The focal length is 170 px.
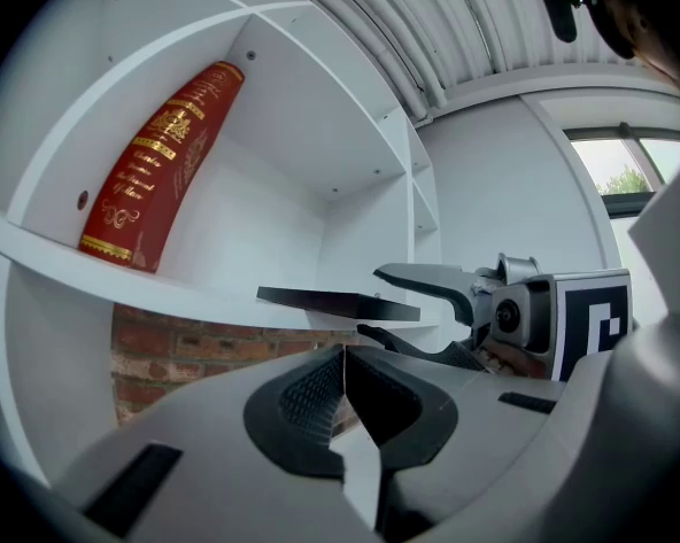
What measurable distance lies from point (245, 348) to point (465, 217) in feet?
3.726

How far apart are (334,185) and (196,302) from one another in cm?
43.8

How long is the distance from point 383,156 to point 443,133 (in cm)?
128.7

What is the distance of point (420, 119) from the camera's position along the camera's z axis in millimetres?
932

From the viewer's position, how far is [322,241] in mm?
489

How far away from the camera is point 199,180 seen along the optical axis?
0.850ft

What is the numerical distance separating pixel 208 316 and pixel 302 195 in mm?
425

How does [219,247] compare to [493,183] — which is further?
[493,183]

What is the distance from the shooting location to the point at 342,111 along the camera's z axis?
234 millimetres

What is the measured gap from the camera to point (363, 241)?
1.278 feet

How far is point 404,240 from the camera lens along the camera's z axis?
32.1cm

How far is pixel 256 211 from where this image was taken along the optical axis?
35.2cm

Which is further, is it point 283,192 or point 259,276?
point 283,192

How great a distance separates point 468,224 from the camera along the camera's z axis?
798 mm

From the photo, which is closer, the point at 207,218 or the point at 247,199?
the point at 207,218

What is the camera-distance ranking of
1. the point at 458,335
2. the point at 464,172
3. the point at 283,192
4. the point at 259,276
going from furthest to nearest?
1. the point at 464,172
2. the point at 458,335
3. the point at 283,192
4. the point at 259,276

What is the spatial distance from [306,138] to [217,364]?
530 millimetres

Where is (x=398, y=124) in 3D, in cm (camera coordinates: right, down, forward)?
(17.7, -45.2, 41.9)

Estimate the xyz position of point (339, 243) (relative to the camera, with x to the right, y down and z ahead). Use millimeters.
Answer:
(-2, -71, 441)

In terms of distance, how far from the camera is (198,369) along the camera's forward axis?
294 mm

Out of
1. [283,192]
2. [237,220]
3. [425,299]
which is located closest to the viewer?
[237,220]

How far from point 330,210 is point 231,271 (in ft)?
1.055

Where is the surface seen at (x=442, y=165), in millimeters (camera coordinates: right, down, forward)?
(702, -721, 967)
